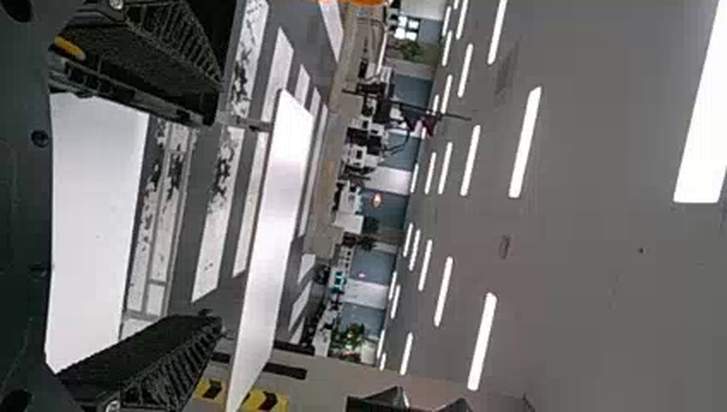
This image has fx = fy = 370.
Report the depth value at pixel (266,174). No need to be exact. 122 cm
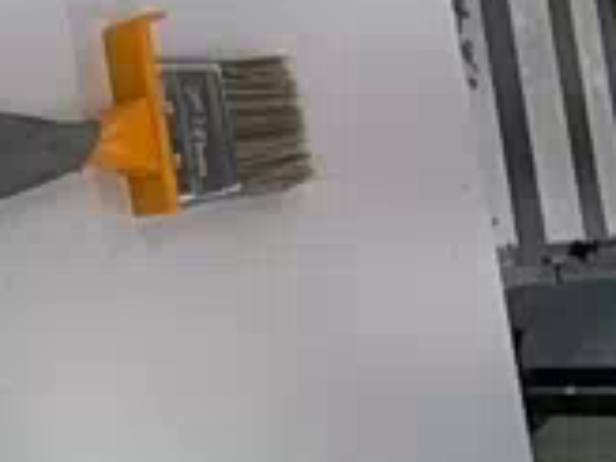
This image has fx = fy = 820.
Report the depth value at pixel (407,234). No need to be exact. 43 cm
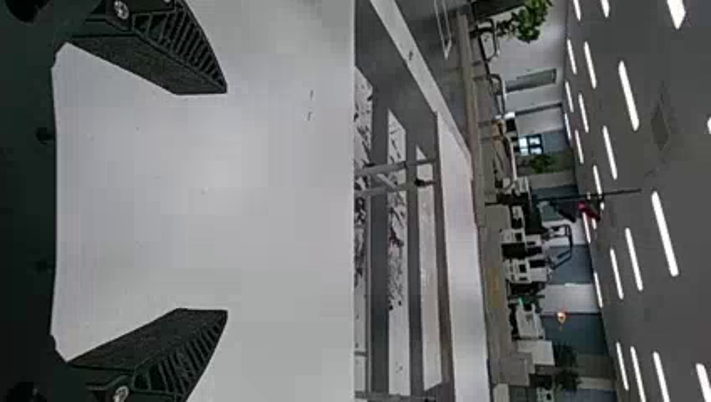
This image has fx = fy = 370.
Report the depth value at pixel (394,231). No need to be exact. 285 cm
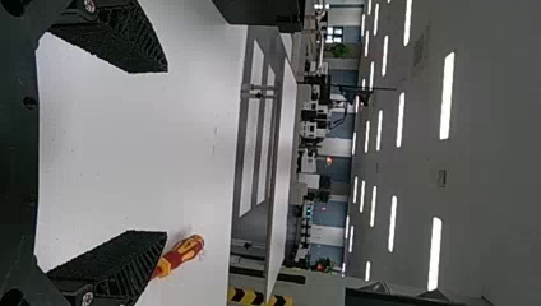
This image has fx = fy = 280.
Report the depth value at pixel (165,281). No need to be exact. 39 cm
